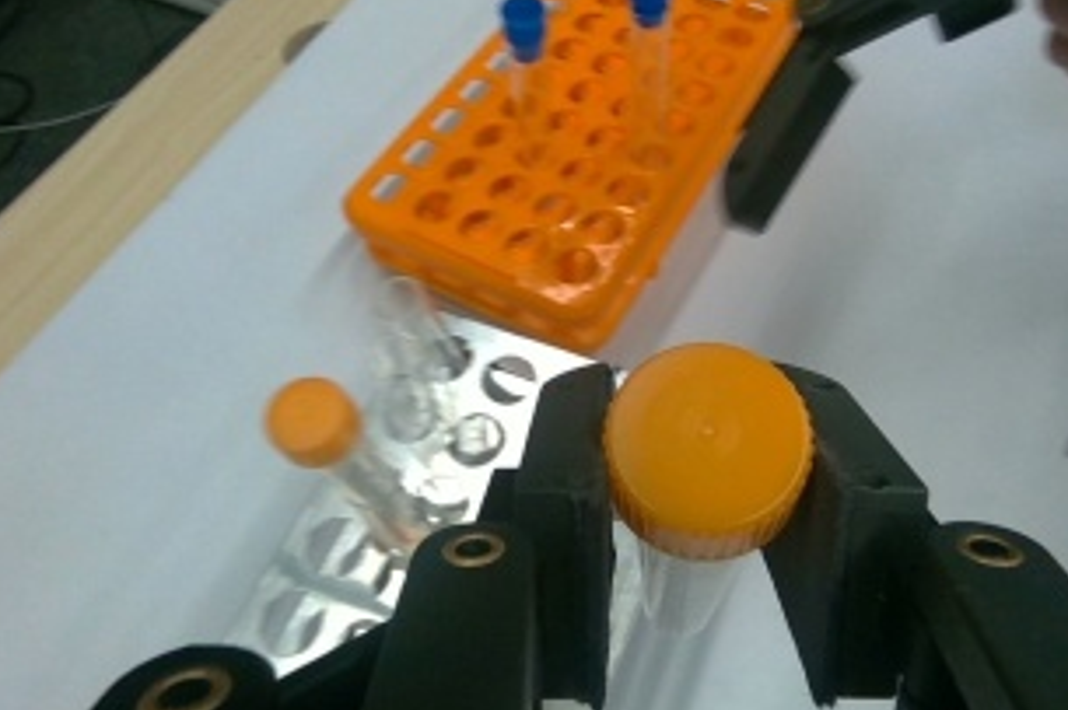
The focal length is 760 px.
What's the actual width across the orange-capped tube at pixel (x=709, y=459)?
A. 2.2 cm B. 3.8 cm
A.
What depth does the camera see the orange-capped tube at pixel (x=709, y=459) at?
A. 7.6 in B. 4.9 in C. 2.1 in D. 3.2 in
D.
